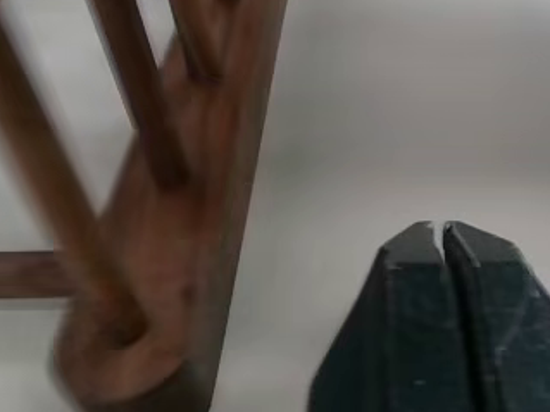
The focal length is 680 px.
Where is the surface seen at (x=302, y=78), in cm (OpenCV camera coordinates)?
(0.9, -3.8, 20.7)

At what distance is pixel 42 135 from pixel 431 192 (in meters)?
0.10

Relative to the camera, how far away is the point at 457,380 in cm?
6.3

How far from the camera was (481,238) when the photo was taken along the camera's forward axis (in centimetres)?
8.3

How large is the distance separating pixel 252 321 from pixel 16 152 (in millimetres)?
63

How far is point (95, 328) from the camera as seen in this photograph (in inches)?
5.03

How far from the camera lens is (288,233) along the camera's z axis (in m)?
0.16

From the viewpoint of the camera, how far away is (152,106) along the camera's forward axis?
0.14m

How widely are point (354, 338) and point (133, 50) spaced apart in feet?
0.27

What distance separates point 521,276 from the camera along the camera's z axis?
73 millimetres

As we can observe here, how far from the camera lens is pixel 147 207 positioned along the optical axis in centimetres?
14.9

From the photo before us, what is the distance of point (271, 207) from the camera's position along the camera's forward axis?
170 mm

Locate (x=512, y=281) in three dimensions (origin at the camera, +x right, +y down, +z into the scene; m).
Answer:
(0.026, 0.008, 0.073)

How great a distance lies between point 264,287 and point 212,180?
26 millimetres

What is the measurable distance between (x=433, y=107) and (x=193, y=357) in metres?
0.10

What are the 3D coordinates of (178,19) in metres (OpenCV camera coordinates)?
(-0.022, -0.044, 0.165)

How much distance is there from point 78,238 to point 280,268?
0.06 m

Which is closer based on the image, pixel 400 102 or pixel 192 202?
pixel 192 202

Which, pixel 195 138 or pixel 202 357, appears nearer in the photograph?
pixel 202 357

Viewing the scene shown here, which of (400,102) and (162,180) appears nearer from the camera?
(162,180)

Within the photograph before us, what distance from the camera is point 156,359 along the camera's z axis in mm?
124
